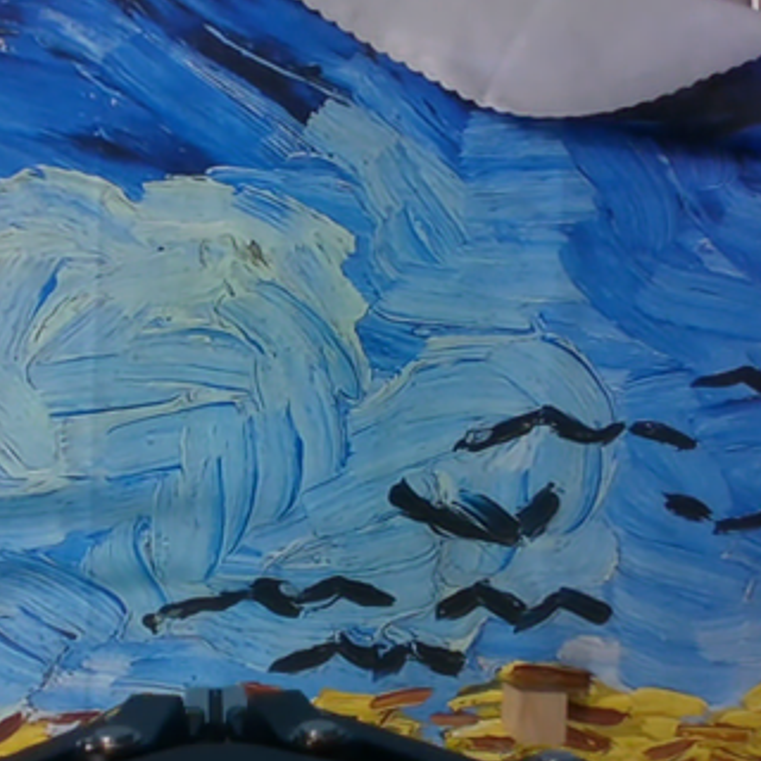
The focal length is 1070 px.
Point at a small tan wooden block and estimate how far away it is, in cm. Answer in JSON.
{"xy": [531, 707], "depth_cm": 42.7}
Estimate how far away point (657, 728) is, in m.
0.45
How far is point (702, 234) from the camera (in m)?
0.46
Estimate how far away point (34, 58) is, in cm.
42.4
